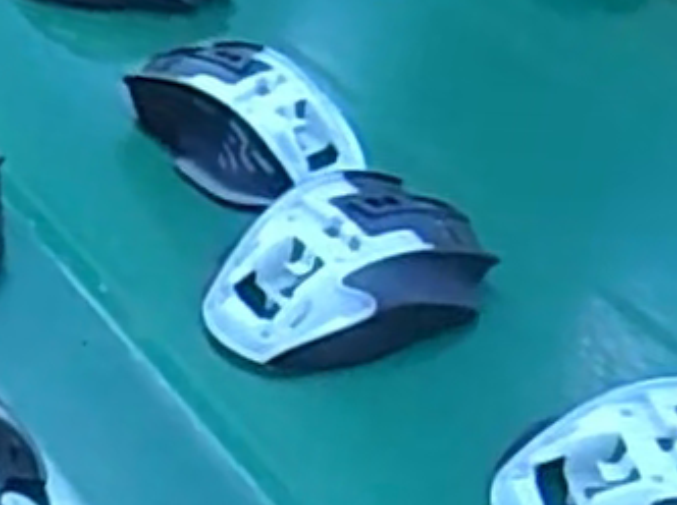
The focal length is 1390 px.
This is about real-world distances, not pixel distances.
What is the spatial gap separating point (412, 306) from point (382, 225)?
0.032 m

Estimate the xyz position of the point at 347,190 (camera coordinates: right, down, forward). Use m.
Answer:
(0.003, -0.024, 0.533)

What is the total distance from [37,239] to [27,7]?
0.194m

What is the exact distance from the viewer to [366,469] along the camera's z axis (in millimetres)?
474

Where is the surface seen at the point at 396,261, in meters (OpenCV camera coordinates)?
(0.021, 0.003, 0.513)

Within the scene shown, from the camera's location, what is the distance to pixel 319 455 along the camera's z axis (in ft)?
1.573

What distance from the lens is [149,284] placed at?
52.7cm

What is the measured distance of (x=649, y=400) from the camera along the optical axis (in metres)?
0.466

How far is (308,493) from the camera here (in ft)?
1.528

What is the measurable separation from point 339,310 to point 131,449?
0.300ft

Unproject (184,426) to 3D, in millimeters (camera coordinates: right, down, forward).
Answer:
(-52, 59, 472)

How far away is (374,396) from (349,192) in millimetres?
81

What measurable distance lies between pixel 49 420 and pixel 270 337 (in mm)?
85

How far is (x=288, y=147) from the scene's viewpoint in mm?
578

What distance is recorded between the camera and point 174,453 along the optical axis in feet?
1.517

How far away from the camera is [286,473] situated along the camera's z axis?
47.3 centimetres

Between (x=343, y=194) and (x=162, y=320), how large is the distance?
0.084 meters

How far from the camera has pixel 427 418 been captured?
0.495m
